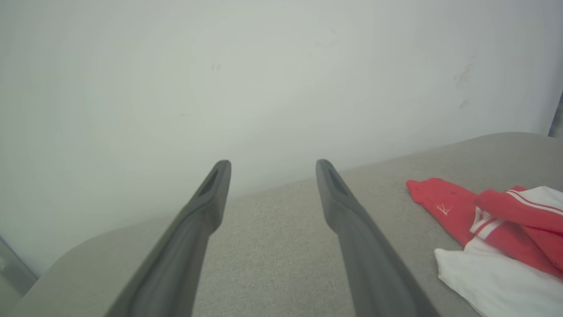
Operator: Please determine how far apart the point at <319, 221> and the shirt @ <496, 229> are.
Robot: ~0.208 m.
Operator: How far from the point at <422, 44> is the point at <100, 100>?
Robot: ~0.837 m.
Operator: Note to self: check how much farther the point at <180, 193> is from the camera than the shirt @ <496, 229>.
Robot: ~0.380 m.
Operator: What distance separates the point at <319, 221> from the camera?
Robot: ~0.331 m.
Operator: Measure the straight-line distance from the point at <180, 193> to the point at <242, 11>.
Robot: ~0.489 m.
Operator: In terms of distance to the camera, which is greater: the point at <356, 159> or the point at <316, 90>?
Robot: The point at <356, 159>.
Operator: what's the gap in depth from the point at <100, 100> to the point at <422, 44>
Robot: ~0.102 m.
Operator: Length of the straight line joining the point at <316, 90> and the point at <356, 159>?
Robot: ~0.261 m.
